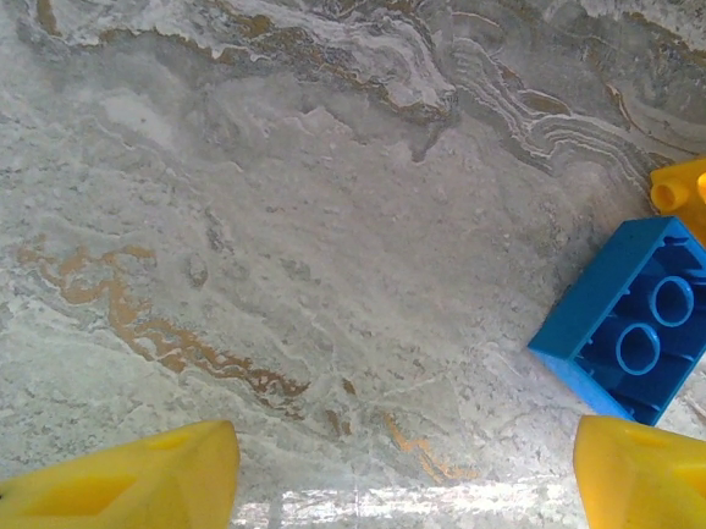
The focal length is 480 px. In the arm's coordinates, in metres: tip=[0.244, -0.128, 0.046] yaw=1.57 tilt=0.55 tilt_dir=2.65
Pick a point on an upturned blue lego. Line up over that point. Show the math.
Upturned blue lego: pixel (635, 319)
Going straight down, the gripper lands at: (367, 402)
Error right in the image ~ 0.067 m
Error up in the image ~ 0.022 m
Image right, in the arm's axes = (cos(yaw), sin(yaw)) = (cos(1.57), sin(1.57)) = (0.001, 1.000)
Image up, in the arm's axes = (-sin(yaw), cos(yaw)) = (-1.000, 0.001)
Move = error right * image right + error up * image up = 0.067 * (0.001, 1.000) + 0.022 * (-1.000, 0.001) = (-0.022, 0.067) m
Target = tip + move = (0.244, -0.128) + (-0.022, 0.067) = (0.222, -0.061) m
Length of the move = sqrt((-0.022)**2 + 0.067**2) = 0.071 m
Lined up before moving (within 0.02 m)? 0.071 >= 0.02, so no
